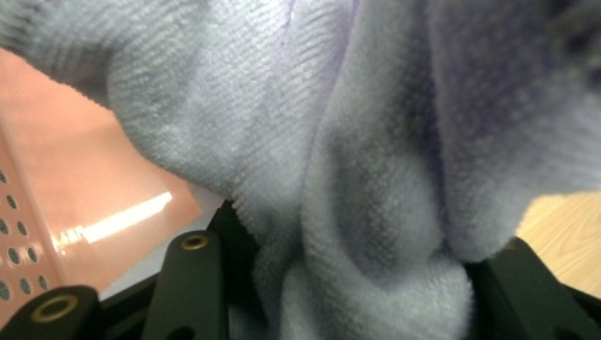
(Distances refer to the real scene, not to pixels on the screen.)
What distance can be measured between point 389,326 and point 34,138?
9.00 inches

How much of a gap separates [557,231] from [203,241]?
382mm

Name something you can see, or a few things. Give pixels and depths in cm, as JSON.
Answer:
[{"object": "pale lilac towel", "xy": [369, 155], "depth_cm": 5.5}]

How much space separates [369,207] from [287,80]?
0.029 meters

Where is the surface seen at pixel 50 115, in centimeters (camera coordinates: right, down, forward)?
(-15.9, -3.5, 19.4)

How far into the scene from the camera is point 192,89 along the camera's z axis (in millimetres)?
62

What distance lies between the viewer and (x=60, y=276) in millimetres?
176

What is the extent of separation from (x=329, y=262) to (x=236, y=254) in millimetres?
26

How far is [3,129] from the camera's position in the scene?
18.4 cm

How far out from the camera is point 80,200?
188mm

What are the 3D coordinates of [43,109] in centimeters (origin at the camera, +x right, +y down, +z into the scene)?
(-16.4, -3.9, 19.4)

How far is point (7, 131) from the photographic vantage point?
185 millimetres

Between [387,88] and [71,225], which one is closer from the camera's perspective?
[387,88]

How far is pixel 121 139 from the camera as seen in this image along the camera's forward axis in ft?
0.670

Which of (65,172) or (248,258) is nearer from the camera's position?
(248,258)

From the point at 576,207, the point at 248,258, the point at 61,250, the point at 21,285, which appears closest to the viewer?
the point at 248,258

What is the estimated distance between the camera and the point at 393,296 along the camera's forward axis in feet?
0.201

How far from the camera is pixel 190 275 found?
6.1cm
